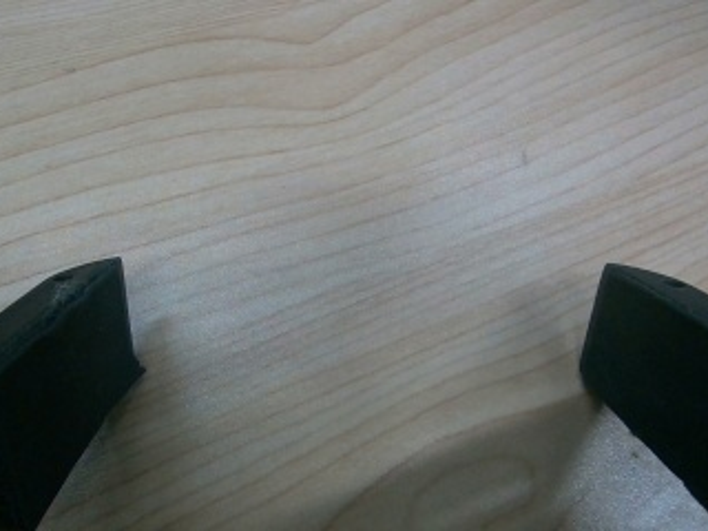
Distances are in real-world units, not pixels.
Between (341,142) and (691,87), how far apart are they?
98 millimetres

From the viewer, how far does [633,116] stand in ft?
0.434

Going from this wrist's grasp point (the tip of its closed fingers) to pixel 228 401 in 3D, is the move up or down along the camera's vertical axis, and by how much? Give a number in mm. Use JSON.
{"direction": "down", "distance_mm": 19}

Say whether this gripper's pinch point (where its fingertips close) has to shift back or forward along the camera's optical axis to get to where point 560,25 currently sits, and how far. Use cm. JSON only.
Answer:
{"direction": "forward", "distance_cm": 3.2}

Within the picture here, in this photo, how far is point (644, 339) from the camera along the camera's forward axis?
0.246 ft

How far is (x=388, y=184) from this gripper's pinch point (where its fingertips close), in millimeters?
28

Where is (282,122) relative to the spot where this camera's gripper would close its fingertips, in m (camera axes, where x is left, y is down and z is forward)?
(0.018, -0.044, 0.009)

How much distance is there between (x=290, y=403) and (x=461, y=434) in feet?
0.109

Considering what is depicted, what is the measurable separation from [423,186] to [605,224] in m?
0.043

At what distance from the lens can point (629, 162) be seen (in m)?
0.125

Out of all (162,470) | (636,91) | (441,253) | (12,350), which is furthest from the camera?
(636,91)

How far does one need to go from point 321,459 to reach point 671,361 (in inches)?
2.30

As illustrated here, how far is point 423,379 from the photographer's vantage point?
0.098m

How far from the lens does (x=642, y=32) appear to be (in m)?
0.147

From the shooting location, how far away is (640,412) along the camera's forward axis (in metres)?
0.077

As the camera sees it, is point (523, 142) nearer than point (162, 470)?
No

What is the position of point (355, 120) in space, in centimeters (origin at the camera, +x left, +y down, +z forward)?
(0.0, -3.7, 12.4)

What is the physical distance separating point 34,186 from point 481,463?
11.6 cm

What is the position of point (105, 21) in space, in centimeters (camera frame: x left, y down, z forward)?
(7.3, -7.2, 13.4)

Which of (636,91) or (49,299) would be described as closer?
(49,299)

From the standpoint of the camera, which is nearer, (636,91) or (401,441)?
(401,441)

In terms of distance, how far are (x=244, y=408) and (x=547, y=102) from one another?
109mm

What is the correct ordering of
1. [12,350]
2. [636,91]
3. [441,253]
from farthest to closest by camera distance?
[636,91] → [441,253] → [12,350]

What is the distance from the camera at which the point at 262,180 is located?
4.50 inches

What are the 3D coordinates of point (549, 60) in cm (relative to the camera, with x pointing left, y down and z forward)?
(-5.4, -5.7, 13.9)

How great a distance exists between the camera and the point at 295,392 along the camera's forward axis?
94mm

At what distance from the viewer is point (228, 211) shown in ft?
0.361
